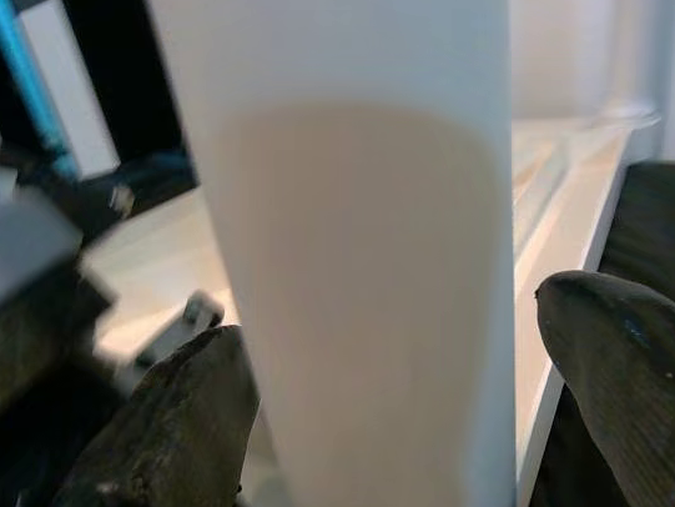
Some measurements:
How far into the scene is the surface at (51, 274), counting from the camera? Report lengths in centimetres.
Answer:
approx. 9.0 cm
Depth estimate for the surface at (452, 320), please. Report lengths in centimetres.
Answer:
approx. 7.5 cm
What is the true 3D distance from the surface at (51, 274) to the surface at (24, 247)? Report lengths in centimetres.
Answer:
approx. 0.6 cm
